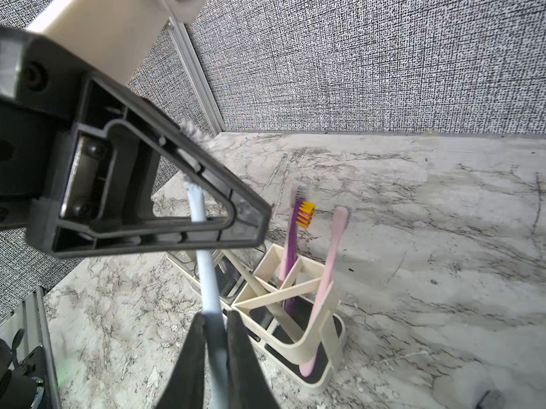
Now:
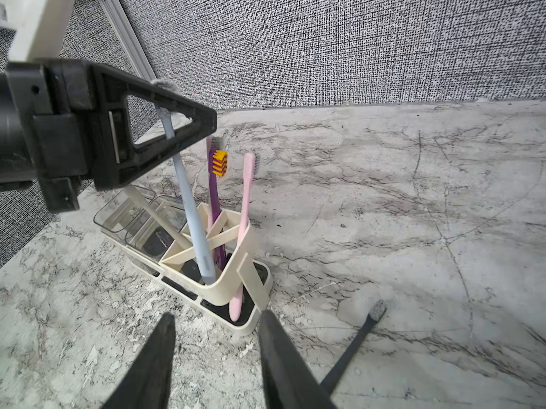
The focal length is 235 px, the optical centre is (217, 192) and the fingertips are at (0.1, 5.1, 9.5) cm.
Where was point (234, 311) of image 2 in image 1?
[306, 366]
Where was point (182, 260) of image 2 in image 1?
[254, 305]
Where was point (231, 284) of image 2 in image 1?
[312, 344]
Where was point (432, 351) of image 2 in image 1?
out of view
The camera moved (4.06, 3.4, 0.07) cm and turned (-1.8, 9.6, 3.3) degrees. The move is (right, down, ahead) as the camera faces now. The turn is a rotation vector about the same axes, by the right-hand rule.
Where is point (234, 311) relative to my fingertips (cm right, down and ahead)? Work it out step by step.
In image 1: (306, 366)
Lens distortion: small
Corrected for the turn = (306, 366) rotated by (1.8, -9.6, -3.3) degrees = (271, 343)
Disparity in x = 271 − 234 = 37 px
Pixels from centre = 271 − 217 = 54 px
Depth = (focal length × move right − pixels from centre × move ahead) / disparity = (235 × 4.06 − 54 × 0.07) / 37 = (954.1 − 3.78) / 37 = 950.32 / 37 = 25.7 cm
Right of the camera ≈ 1.9 cm
Down from the camera ≈ 12.1 cm
Offset = (right, down, depth) − fingertips = (1.9, 12.1, 25.7) − (0.1, 5.1, 9.5) = (1.8, 7.0, 16.2) cm
Would closing now pinch that exact spot? no
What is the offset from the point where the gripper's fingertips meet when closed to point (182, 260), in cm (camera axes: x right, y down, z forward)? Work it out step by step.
In image 1: (254, 305)
Lens distortion: small
Corrected for the turn = (254, 305) rotated by (1.8, -9.6, -3.3) degrees = (220, 293)
Disparity in x = 220 − 182 = 38 px
Pixels from centre = 220 − 217 = 3 px
Depth = (focal length × move right − pixels from centre × move ahead) / disparity = (235 × 4.06 − 3 × 0.07) / 38 = (954.1 − 0.21) / 38 = 953.89 / 38 = 25.1 cm
Right of the camera ≈ -3.7 cm
Down from the camera ≈ 6.7 cm
Offset = (right, down, depth) − fingertips = (-3.7, 6.7, 25.1) − (0.1, 5.1, 9.5) = (-3.8, 1.6, 15.6) cm
Would closing now pinch that exact spot? no
